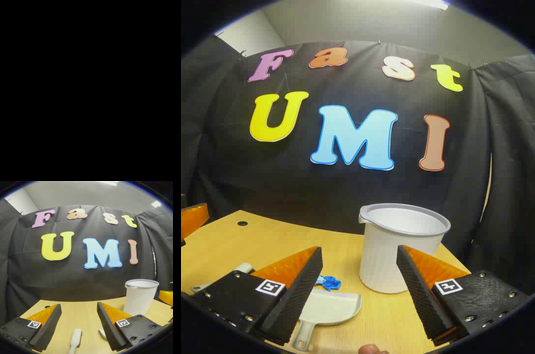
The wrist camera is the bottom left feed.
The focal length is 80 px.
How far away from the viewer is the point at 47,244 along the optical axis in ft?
2.16

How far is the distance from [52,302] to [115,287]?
63.8cm

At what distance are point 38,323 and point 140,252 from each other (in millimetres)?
1065

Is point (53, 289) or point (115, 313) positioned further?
point (53, 289)

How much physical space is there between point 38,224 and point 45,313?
1.05m

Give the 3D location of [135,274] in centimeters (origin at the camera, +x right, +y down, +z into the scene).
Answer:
(54.7, 8.6, 74.7)

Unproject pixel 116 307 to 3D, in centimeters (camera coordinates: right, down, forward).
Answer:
(26.3, 36.9, 53.8)

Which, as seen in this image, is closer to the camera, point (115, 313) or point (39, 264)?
point (115, 313)

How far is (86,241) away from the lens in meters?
0.70

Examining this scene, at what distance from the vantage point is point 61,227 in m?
0.69

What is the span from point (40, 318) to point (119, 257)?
78.8 centimetres

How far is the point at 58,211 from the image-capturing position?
0.71m

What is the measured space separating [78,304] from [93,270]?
1.241 feet

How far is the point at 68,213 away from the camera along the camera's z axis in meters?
0.72

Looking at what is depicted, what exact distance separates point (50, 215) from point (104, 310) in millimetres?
1107

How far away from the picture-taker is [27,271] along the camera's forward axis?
0.62 meters

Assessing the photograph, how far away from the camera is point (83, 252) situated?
69.5 cm

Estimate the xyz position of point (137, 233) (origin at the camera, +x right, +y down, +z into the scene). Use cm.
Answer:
(70.6, -52.2, 79.4)

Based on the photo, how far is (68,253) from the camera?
2.226 ft

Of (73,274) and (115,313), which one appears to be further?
(73,274)

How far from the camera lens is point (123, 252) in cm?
73.9
